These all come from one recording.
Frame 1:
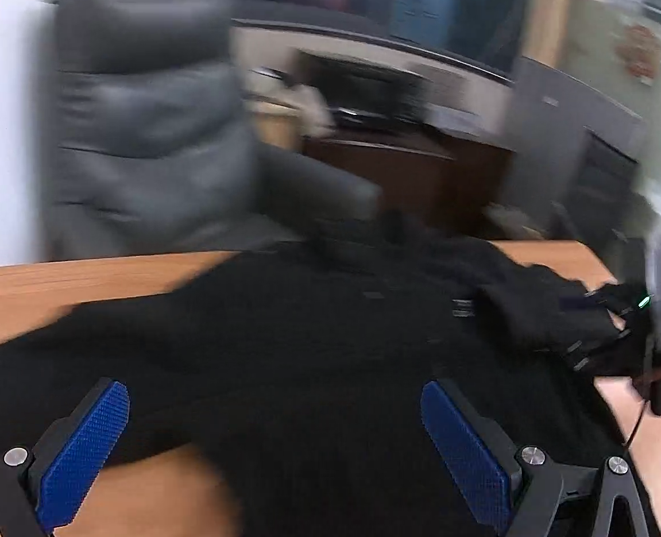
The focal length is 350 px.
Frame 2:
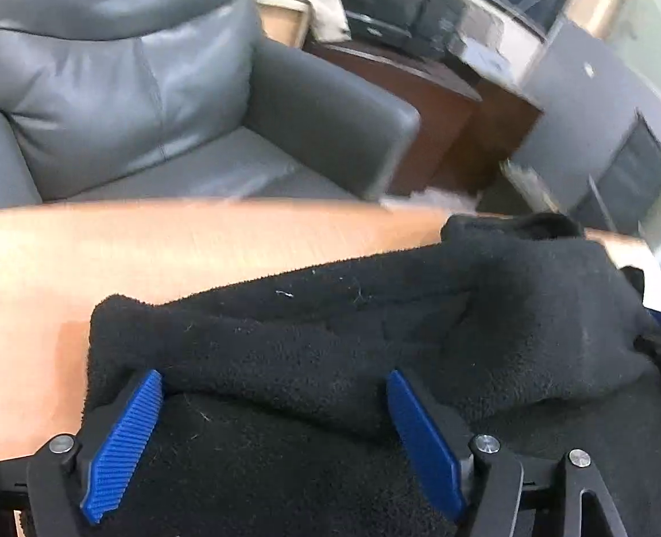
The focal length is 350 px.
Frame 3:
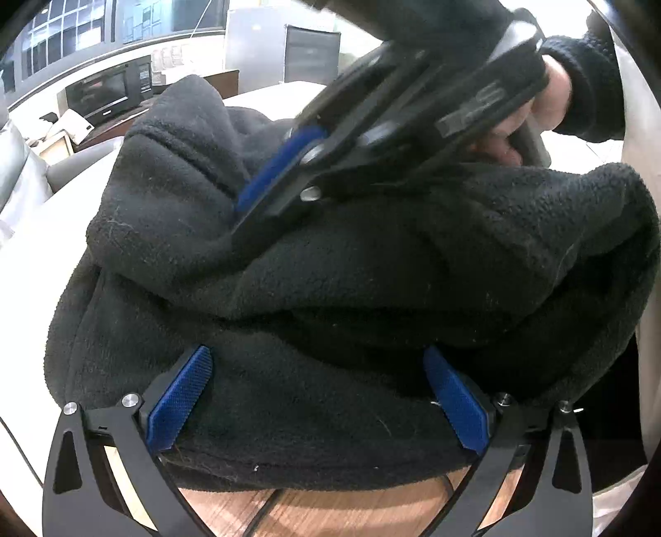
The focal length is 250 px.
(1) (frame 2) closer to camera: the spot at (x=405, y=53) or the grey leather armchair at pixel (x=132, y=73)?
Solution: The grey leather armchair at pixel (x=132, y=73)
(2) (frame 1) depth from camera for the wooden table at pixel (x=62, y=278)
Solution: About 0.354 m
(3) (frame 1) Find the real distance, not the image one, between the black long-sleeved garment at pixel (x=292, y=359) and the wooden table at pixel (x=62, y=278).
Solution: About 0.311 m
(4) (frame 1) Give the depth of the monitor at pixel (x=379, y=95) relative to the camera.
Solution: About 1.275 m
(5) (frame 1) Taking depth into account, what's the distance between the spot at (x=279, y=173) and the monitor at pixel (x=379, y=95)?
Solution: About 0.618 m
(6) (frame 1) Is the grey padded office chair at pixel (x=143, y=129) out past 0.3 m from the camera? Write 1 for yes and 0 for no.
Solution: 1
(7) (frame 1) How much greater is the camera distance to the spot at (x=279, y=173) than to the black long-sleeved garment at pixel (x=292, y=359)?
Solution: About 0.643 m
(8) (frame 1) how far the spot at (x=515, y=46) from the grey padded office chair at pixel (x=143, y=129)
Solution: About 2.147 m
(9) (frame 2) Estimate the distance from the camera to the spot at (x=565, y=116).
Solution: About 1.384 m
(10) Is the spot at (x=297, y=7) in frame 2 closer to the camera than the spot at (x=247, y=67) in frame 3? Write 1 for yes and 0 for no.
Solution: 1
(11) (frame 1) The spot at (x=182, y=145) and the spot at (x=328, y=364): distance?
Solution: About 0.702 m
